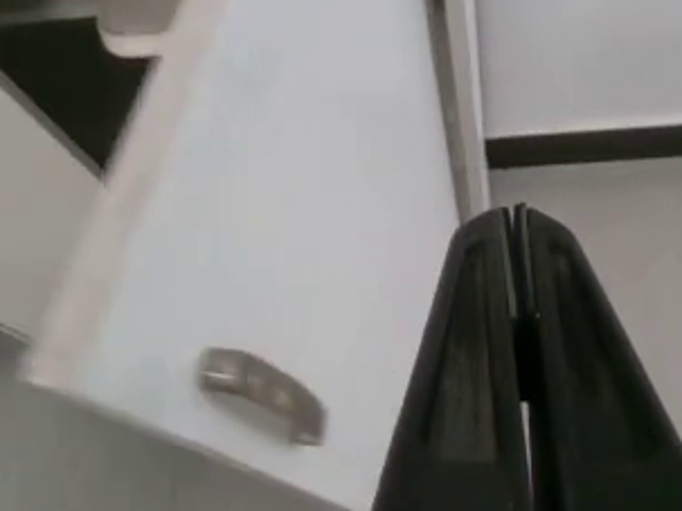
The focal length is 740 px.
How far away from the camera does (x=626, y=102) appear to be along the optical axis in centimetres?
108.9

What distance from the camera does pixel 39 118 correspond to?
1.937 ft

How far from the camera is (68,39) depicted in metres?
0.594

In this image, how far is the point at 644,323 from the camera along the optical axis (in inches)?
39.73

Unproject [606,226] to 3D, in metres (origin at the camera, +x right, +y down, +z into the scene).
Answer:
(0.408, -0.046, 1.085)

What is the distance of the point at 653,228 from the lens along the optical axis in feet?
3.474

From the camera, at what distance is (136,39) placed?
20.28 inches

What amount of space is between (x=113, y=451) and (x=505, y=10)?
0.832 metres

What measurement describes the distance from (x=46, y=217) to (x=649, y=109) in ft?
2.800

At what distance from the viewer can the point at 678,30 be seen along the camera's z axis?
3.023 feet

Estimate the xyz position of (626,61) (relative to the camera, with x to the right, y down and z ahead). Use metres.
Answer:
(0.404, -0.275, 0.997)

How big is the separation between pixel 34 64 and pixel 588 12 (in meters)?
0.653

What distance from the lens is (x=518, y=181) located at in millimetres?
1166

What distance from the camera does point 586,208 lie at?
1.109 metres

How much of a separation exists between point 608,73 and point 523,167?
0.216 m

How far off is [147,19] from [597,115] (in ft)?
2.682

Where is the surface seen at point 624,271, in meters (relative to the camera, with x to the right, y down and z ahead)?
(0.423, 0.023, 1.050)
